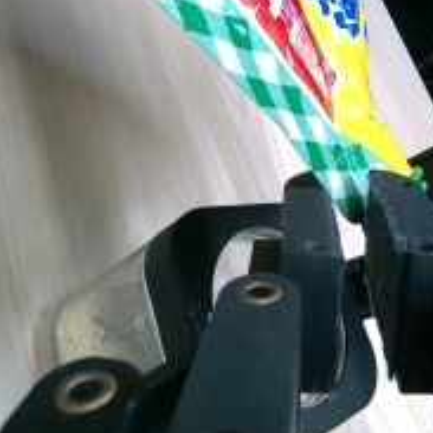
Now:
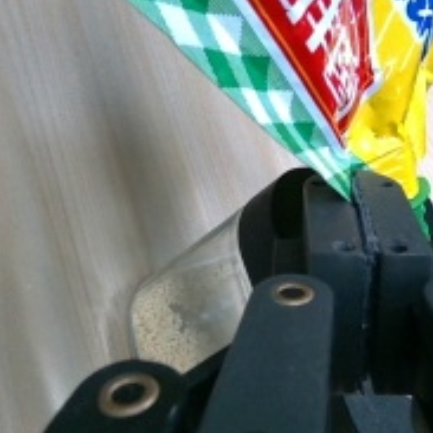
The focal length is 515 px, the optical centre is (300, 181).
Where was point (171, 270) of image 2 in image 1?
[95, 287]
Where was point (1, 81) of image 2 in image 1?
out of view
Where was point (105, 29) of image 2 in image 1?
[53, 60]
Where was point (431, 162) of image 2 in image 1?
hidden
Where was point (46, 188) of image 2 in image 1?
out of view
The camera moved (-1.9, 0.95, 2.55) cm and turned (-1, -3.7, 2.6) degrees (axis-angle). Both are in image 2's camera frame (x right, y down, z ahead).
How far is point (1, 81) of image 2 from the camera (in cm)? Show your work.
Same point in image 1: out of view, so can't triangulate
Depth ≈ 18.0 cm
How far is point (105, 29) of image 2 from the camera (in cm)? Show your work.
Same point in image 1: (53, 60)
Lens distortion: small
With the camera's turn undone = (53, 60) rotated by (1, 3.7, -2.6) degrees = (87, 64)
Disparity in y = 64 - 29 = 35 px
Pixels from centre = 64 - 181 = -117 px
Depth = (focal length * move down - pixels from centre * move ahead) / disparity = (515 * 0.95 - (-117) * 2.55) / 35 = (489.25 - (-298.35)) / 35 = 787.6 / 35 = 22.5 cm
